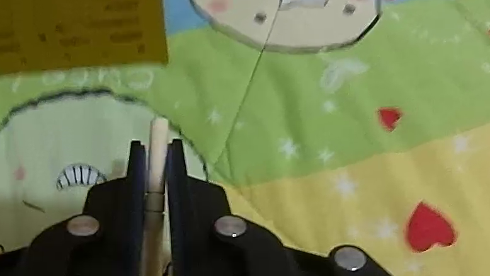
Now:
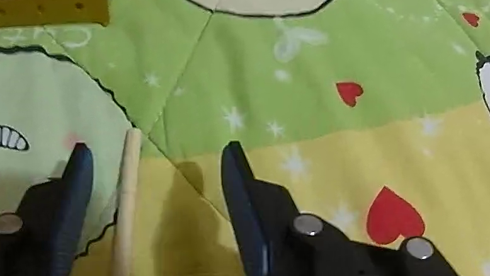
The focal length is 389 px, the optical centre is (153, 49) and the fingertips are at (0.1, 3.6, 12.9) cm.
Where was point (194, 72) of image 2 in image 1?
[251, 107]
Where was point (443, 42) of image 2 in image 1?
[473, 61]
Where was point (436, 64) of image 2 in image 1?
[467, 83]
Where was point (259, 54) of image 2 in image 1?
[308, 87]
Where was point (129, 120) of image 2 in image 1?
[197, 154]
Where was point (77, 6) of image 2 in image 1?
[139, 49]
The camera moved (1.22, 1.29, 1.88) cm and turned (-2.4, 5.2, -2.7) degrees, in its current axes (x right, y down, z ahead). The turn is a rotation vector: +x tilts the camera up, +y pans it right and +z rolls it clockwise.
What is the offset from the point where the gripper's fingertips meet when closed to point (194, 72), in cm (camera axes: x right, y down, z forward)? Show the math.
In image 1: (251, 107)
Lens distortion: too large to triangulate
Estimated depth ≈ 18.2 cm
Right of the camera = (x - centre x) × depth / focal length = (194 - 153) × 18.2 / 389 = 1.9 cm
Down from the camera = (y - centre y) × depth / focal length = (72 - 49) × 18.2 / 389 = 1.1 cm
From the fingertips = (right, down, depth) - fingertips = (1.9, 1.1, 18.2) - (0.1, 3.6, 12.9) = (1.8, -2.5, 5.3) cm
Is that point where the fingertips would close? no
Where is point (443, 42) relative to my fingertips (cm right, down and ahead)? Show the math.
In image 1: (473, 61)
Lens distortion: too large to triangulate
Estimated depth ≈ 18.6 cm
Right of the camera ≈ 17.5 cm
Down from the camera ≈ -0.4 cm
From the fingertips = (right, down, depth) - fingertips = (17.5, -0.4, 18.6) - (0.1, 3.6, 12.9) = (17.4, -4.0, 5.7) cm
Is that point where the fingertips would close? no
